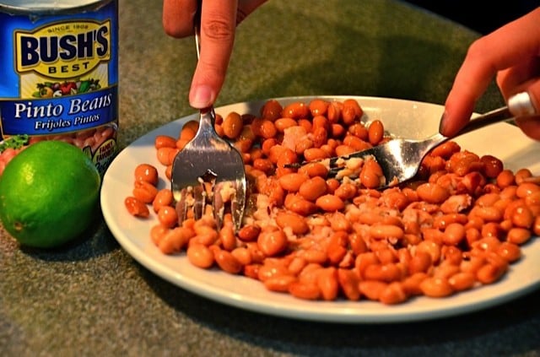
Along its longest axis, the bush's best label at (63,49) measures 2.2 in.
Seen from the camera, the bush's best label at (63,49) lies at a depth of 29.5 in.
